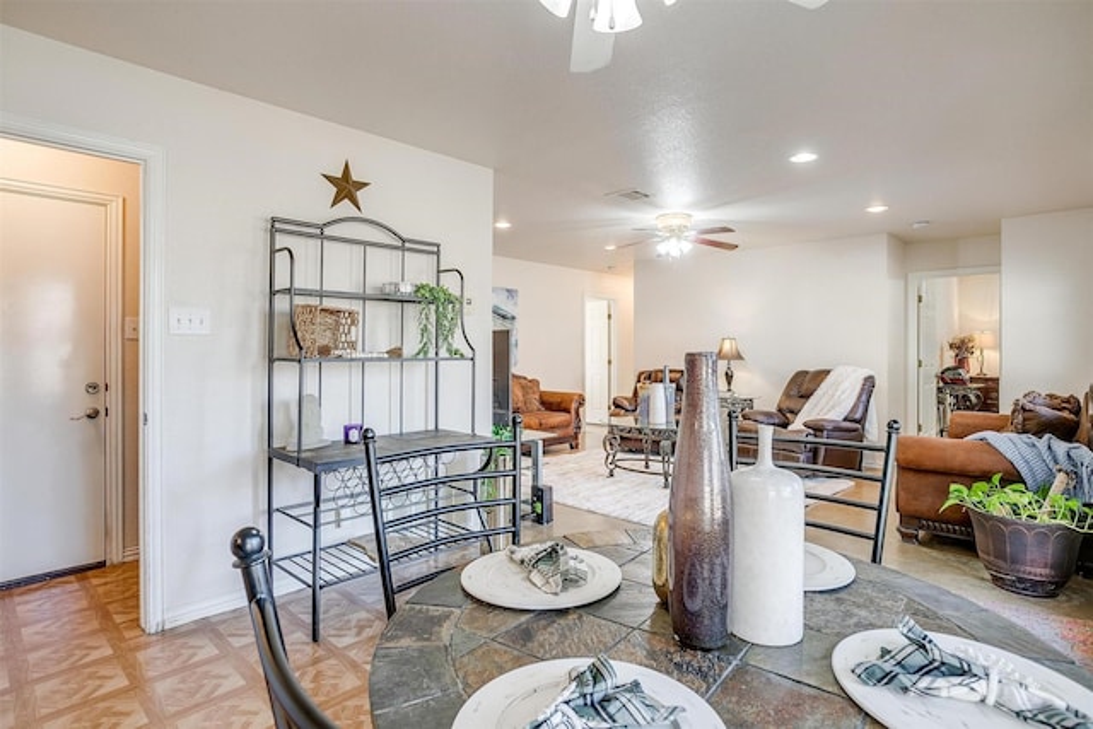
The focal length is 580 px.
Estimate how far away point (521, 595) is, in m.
1.095
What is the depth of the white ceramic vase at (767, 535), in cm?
86.2
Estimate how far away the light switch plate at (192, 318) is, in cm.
253.3
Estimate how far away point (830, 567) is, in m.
1.165
